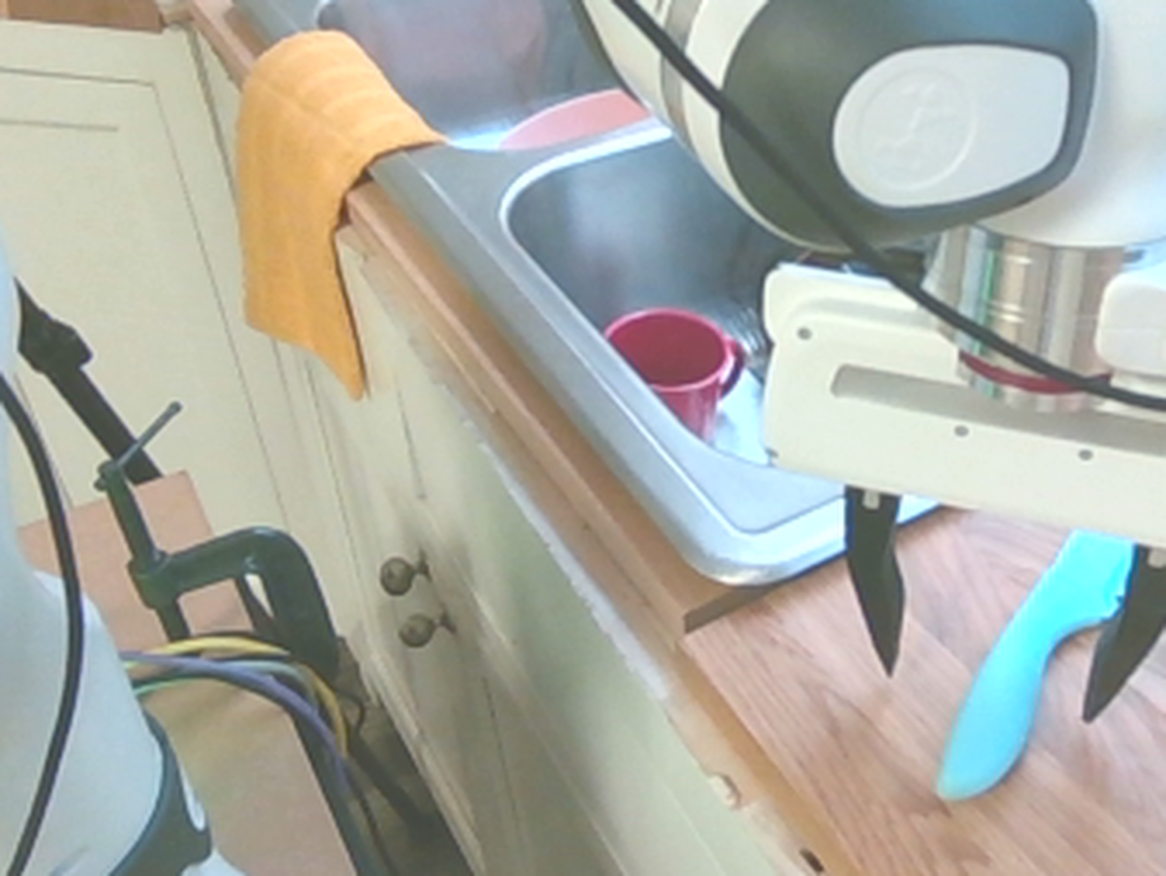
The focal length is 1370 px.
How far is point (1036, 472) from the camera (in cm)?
49.4
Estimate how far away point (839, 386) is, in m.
0.505
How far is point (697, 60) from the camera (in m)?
0.376
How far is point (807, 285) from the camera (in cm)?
50.6
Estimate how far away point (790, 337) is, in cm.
50.2
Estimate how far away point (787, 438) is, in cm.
52.3
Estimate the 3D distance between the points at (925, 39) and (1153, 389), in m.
0.164
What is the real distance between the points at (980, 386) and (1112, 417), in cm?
4.7
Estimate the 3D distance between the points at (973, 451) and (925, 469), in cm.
2.1
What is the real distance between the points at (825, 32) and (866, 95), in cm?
1.9
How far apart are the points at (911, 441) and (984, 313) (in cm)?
7.8
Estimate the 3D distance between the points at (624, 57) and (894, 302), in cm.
13.0
